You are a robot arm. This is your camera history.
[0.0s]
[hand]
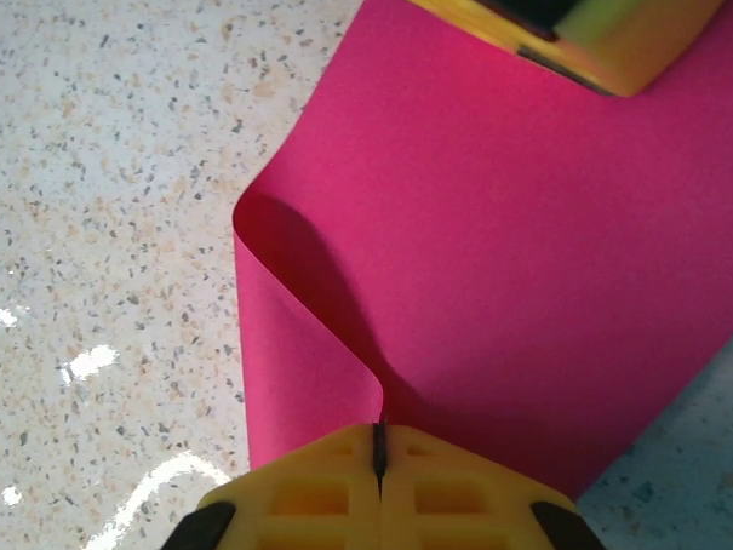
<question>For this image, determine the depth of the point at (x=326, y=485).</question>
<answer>The point at (x=326, y=485) sits about 7.1 centimeters away.</answer>
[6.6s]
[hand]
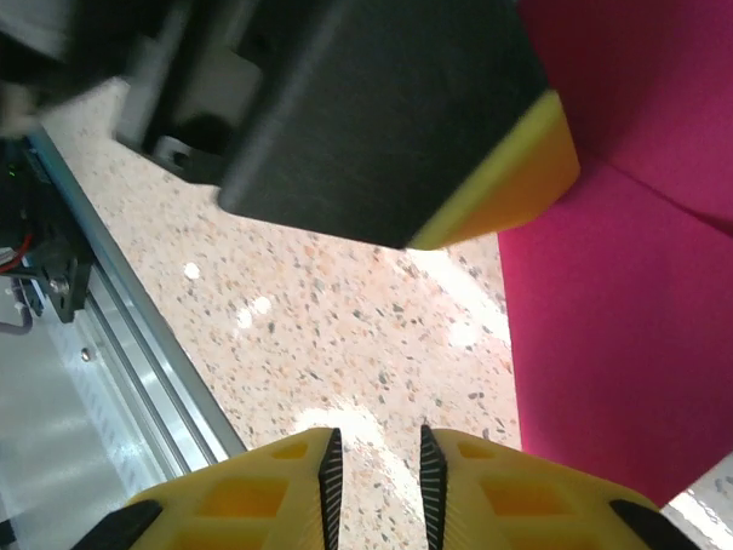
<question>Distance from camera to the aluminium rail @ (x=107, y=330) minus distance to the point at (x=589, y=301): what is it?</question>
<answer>The gap is 20.4 centimeters.</answer>
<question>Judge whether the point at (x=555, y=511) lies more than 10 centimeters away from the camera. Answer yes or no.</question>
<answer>no</answer>
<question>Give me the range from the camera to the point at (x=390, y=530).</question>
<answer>Somewhere near 16.6 centimeters.</answer>
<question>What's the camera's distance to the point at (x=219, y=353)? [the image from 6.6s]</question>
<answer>Estimated at 22.5 centimeters.</answer>
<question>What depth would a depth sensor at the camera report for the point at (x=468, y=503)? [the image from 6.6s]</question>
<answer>Somewhere near 6.2 centimeters.</answer>
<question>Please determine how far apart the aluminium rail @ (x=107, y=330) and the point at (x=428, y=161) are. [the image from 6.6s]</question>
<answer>Around 30.5 centimeters.</answer>
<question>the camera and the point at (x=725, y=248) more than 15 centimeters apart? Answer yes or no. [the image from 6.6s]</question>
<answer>no</answer>
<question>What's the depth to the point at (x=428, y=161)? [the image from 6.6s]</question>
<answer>Maybe 7.5 centimeters.</answer>
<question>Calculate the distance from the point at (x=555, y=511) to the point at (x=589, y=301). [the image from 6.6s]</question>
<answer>Looks like 6.0 centimeters.</answer>
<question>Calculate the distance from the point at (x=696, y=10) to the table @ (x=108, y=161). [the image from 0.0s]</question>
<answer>That's roughly 14.5 centimeters.</answer>
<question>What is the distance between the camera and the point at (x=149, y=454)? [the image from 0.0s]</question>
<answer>13.6 centimeters or so.</answer>
